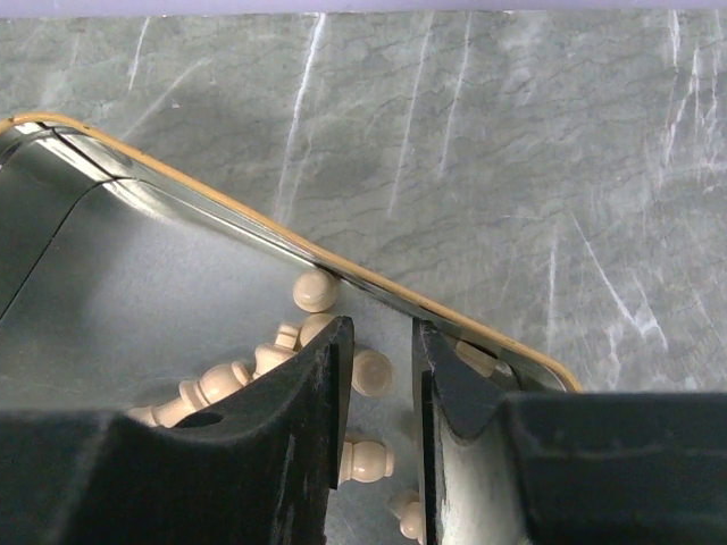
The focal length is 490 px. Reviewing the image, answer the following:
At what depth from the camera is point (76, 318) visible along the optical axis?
18.1cm

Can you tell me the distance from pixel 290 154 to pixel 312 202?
0.021m

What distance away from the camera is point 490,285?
194 millimetres

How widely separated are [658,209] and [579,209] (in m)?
0.036

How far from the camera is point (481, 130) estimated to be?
20.2 centimetres

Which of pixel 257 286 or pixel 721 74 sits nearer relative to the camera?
pixel 257 286

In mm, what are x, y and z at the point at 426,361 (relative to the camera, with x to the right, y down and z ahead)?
(14, 20, 108)

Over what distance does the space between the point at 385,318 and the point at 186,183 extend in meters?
0.086

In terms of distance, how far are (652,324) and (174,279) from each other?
190 mm

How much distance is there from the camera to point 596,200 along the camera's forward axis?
0.201 m

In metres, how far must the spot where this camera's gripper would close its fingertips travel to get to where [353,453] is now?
0.049

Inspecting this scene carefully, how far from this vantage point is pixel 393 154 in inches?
7.82

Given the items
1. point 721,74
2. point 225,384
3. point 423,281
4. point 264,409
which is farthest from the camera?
point 721,74

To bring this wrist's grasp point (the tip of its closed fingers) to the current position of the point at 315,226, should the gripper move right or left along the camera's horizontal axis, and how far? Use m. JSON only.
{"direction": "left", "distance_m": 0.024}

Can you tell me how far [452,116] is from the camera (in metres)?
0.202

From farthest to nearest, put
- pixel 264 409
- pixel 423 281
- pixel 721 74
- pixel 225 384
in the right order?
pixel 721 74, pixel 423 281, pixel 225 384, pixel 264 409

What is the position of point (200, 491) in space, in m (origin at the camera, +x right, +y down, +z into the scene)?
(-0.017, 0.022, 0.052)

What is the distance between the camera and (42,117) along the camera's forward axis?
0.442 feet

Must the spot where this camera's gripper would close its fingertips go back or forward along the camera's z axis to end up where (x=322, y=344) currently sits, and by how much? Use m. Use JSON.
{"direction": "back", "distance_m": 0.026}

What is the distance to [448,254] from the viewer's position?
19.4cm

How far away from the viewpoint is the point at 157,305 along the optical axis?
0.599 ft

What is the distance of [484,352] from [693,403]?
13.7cm

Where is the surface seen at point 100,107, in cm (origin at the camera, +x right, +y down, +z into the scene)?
(-10.0, -6.3, 19.5)

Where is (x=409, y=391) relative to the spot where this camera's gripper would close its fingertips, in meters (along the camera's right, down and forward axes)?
(0.012, 0.026, 0.033)

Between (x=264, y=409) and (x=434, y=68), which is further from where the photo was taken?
(x=434, y=68)

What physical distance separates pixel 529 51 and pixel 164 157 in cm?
15.8

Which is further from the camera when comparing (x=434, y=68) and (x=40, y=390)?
(x=434, y=68)
